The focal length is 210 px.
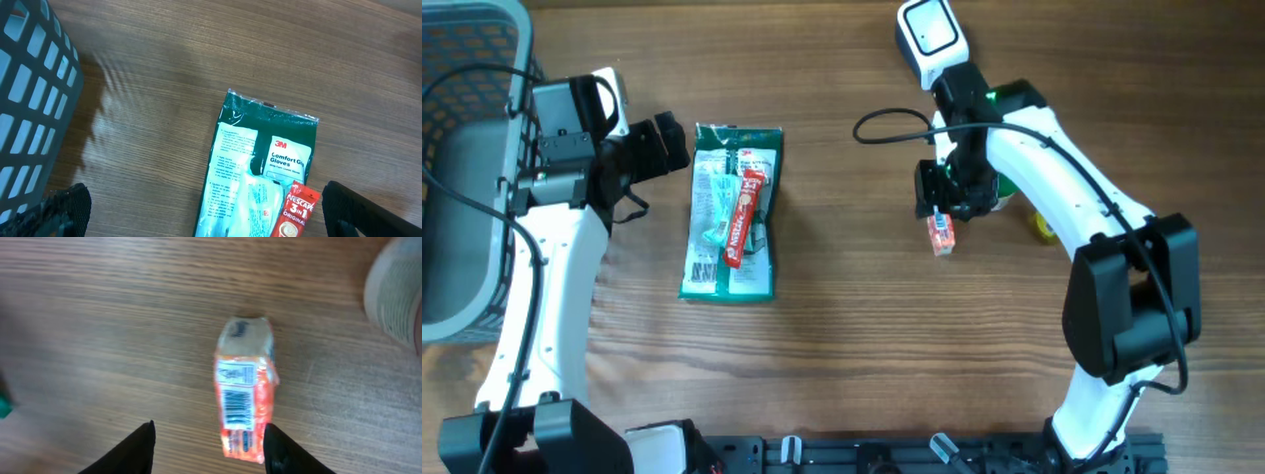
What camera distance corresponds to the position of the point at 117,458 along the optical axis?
6.2cm

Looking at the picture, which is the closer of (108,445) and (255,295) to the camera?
(255,295)

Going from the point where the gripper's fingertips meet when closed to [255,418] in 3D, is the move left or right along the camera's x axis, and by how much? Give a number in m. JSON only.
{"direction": "right", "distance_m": 0.024}

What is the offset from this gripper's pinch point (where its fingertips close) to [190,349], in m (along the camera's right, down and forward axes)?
(-0.014, -0.039, 0.066)

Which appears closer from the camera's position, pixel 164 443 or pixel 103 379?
pixel 103 379

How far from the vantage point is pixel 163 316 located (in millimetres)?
153

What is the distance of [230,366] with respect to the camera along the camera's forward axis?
0.098 m

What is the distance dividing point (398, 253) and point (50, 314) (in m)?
0.225

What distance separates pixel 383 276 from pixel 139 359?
0.162 m

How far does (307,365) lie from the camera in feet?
0.484

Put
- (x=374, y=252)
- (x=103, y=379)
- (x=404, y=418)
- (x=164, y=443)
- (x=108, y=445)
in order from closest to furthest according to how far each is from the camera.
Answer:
1. (x=374, y=252)
2. (x=404, y=418)
3. (x=103, y=379)
4. (x=164, y=443)
5. (x=108, y=445)

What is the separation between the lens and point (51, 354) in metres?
0.195

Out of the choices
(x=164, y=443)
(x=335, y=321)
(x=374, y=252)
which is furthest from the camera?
(x=164, y=443)

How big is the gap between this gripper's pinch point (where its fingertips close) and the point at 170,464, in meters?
0.174

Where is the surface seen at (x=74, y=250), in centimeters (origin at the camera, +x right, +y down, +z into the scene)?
(-9.1, -7.1, 14.3)

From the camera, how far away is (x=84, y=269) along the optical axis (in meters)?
0.148

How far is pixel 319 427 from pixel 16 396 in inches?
12.30

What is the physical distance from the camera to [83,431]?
0.798 feet

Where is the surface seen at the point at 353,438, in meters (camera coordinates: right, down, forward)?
(0.116, 0.067, 0.169)

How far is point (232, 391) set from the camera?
10.4 centimetres

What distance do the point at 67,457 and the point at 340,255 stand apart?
36.0cm

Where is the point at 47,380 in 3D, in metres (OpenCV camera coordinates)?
(-0.163, 0.025, 0.213)

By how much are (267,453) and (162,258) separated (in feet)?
0.404

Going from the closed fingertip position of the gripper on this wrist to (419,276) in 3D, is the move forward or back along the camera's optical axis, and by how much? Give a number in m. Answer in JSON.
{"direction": "back", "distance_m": 0.020}

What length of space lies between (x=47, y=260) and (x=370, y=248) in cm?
20.3

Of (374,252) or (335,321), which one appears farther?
(335,321)

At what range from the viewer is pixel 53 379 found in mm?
210
